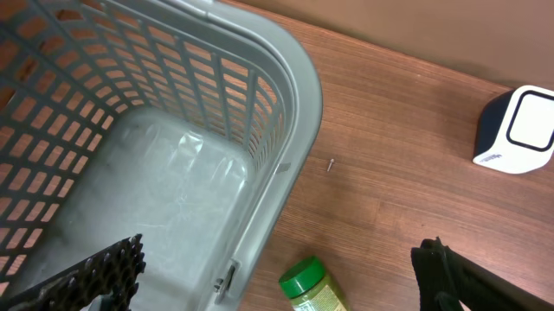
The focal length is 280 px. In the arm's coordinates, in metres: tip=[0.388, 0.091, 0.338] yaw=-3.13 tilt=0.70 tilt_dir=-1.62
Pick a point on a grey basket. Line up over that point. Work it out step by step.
Grey basket: pixel (141, 79)
Going straight down, the gripper lands at: (269, 243)
Gap right in the picture ≈ -0.160 m
Gap up in the picture ≈ 0.187 m
Picture right, in the arm's axes = (cos(yaw), sin(yaw)) = (cos(-3.13), sin(-3.13)) = (-1.000, -0.012)
Picture up, in the arm's axes = (-sin(yaw), cos(yaw)) = (0.012, -1.000)
Move = gap right × picture right + gap up × picture up = -0.160 × (-1.000, -0.012) + 0.187 × (0.012, -1.000) = (0.162, -0.185) m
New position = tip + move = (0.388, 0.091) + (0.162, -0.185) = (0.550, -0.094) m
Distance to move = √(0.162² + (-0.185)²) = 0.246 m
Lined up already (within 0.02 m)? 0.246 ≥ 0.02, so no
